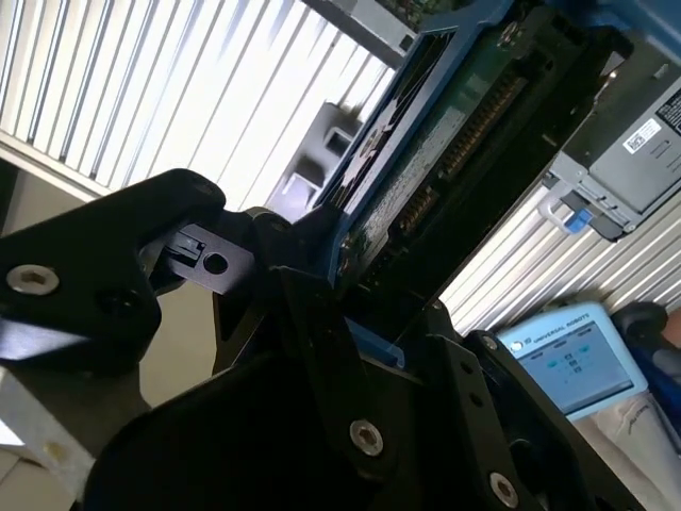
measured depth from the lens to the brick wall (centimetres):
brick wall not visible
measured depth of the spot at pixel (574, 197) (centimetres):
35.7
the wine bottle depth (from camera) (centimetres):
not found
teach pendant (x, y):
(574, 356)
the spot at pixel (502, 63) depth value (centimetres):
10.2
